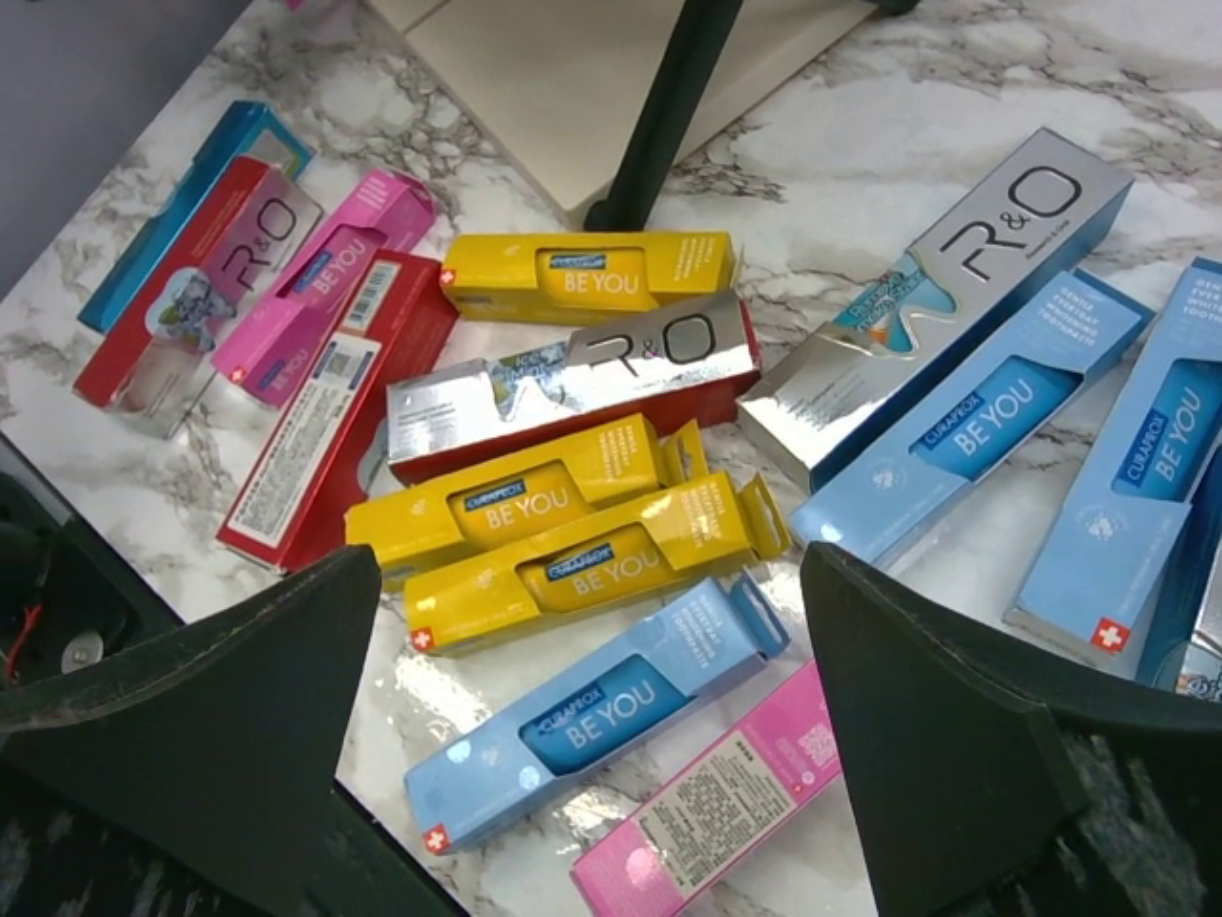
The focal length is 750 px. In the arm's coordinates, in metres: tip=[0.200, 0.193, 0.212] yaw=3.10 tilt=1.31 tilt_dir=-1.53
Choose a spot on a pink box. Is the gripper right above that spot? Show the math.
Pink box: pixel (770, 765)
Going straight down, the gripper lands at: (735, 684)
Offset right in the picture ≈ 0.013 m
Offset up in the picture ≈ -0.031 m
Picture right, in the arm's axes = (cos(yaw), sin(yaw)) = (cos(3.10), sin(3.10)) = (-0.999, 0.042)
Picture up, in the arm's axes = (-sin(yaw), cos(yaw)) = (-0.042, -0.999)
Move = offset right × picture right + offset up × picture up = 0.013 × (-0.999, 0.042) + (-0.031) × (-0.042, -0.999) = (-0.012, 0.032) m
Target = tip + move = (0.200, 0.193) + (-0.012, 0.032) = (0.188, 0.225) m
Length of the move = √((-0.012)² + 0.032²) = 0.034 m
Lined up (within 0.02 m)? 0.034 ≥ 0.02, so no
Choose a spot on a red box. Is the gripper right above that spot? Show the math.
Red box: pixel (325, 453)
Going straight down, the gripper lands at: (735, 684)
Offset right in the picture ≈ -0.199 m
Offset up in the picture ≈ 0.123 m
Picture right, in the arm's axes = (cos(yaw), sin(yaw)) = (cos(3.10), sin(3.10)) = (-0.999, 0.042)
Picture up, in the arm's axes = (-sin(yaw), cos(yaw)) = (-0.042, -0.999)
Move = offset right × picture right + offset up × picture up = -0.199 × (-0.999, 0.042) + 0.123 × (-0.042, -0.999) = (0.194, -0.131) m
Target = tip + move = (0.200, 0.193) + (0.194, -0.131) = (0.394, 0.062) m
Length of the move = √(0.194² + (-0.131)²) = 0.234 m
Lined up (within 0.02 m)? 0.234 ≥ 0.02, so no
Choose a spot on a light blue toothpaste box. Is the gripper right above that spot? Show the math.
Light blue toothpaste box: pixel (1089, 593)
Going straight down, the gripper lands at: (735, 684)
Offset right in the picture ≈ 0.131 m
Offset up in the picture ≈ 0.022 m
Picture right, in the arm's axes = (cos(yaw), sin(yaw)) = (cos(3.10), sin(3.10)) = (-0.999, 0.042)
Picture up, in the arm's axes = (-sin(yaw), cos(yaw)) = (-0.042, -0.999)
Move = offset right × picture right + offset up × picture up = 0.131 × (-0.999, 0.042) + 0.022 × (-0.042, -0.999) = (-0.132, -0.016) m
Target = tip + move = (0.200, 0.193) + (-0.132, -0.016) = (0.068, 0.177) m
Length of the move = √((-0.132)² + (-0.016)²) = 0.133 m
Lined up (within 0.02 m)? 0.133 ≥ 0.02, so no
